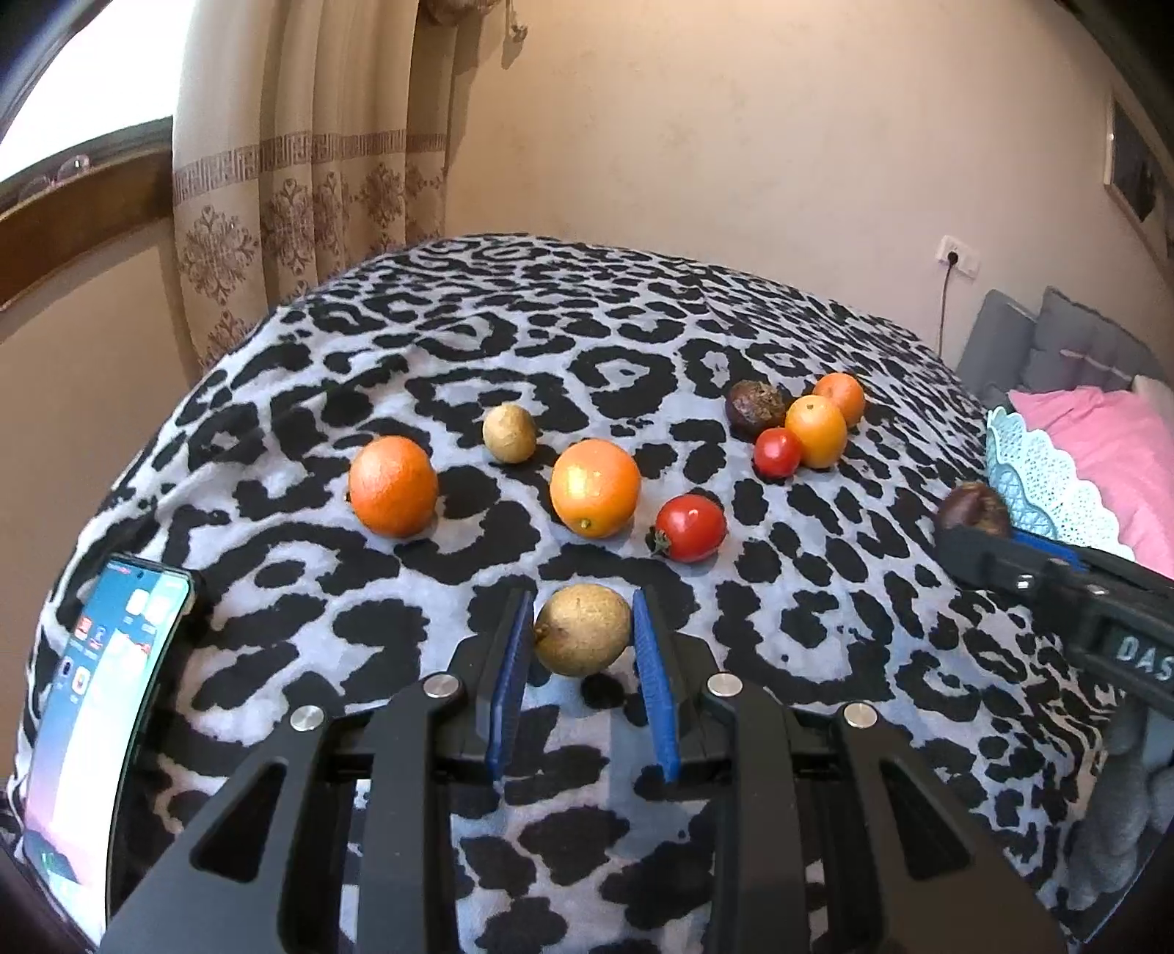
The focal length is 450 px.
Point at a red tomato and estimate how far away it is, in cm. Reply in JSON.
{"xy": [687, 531], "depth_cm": 17.2}
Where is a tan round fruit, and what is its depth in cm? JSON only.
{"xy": [585, 624], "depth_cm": 11.5}
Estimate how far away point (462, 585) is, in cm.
16.0
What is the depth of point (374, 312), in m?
0.29
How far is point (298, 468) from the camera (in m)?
0.18
